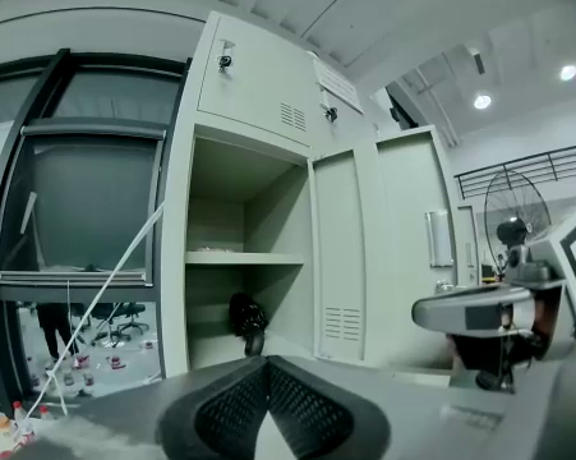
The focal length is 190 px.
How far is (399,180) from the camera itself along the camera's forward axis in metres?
0.328

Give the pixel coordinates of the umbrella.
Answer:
[248, 320]

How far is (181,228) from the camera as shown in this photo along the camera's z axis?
237 millimetres

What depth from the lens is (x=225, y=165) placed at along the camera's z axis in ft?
1.378

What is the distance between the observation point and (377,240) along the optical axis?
0.321 meters

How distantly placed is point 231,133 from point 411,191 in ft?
1.064

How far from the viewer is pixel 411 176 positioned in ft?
1.038

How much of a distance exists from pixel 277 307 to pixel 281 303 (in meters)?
0.020

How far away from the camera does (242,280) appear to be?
673mm

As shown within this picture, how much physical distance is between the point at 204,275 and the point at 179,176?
438 mm

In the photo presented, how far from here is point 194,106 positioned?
283 mm

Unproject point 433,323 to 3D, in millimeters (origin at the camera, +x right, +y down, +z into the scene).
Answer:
(132, 78, 142)

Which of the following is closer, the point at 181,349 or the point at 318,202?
the point at 181,349

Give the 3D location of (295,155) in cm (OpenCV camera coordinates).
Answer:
(1.8, -15.8, 40.2)

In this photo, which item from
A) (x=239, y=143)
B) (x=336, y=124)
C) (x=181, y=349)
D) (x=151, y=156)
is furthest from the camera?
(x=151, y=156)

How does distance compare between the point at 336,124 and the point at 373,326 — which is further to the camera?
the point at 336,124

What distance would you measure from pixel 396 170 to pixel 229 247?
0.554 metres

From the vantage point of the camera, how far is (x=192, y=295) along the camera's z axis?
55.9 cm
